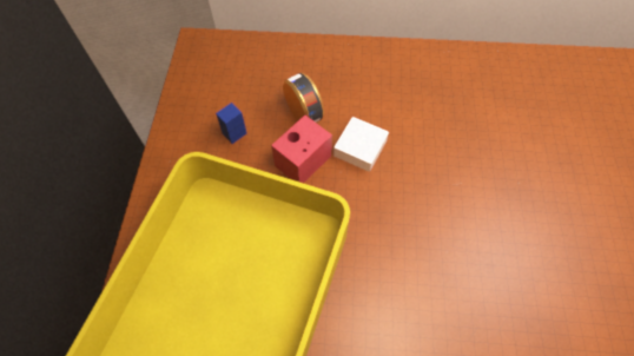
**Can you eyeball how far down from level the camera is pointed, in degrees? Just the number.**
61

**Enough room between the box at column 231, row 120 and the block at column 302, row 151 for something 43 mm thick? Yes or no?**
yes

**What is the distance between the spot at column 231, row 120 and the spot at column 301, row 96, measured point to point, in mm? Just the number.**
117

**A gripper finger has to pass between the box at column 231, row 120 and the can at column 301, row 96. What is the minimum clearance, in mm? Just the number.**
85

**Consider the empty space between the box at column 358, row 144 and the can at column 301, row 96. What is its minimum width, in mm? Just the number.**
42

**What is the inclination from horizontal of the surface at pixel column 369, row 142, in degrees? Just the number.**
0

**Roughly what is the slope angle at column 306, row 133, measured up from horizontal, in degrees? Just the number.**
1

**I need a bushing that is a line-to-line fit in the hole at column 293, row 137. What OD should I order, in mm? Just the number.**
20

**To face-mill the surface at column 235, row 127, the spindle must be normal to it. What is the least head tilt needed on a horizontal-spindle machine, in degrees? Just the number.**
0

